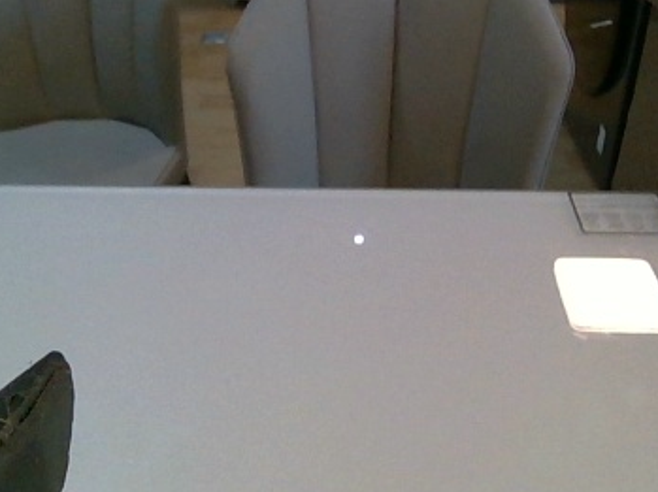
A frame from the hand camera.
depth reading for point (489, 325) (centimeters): 65.1
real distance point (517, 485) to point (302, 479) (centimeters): 14.5
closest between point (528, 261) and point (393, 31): point (528, 261)
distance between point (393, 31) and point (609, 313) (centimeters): 53.0
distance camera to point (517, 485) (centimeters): 51.4
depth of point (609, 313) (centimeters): 66.1
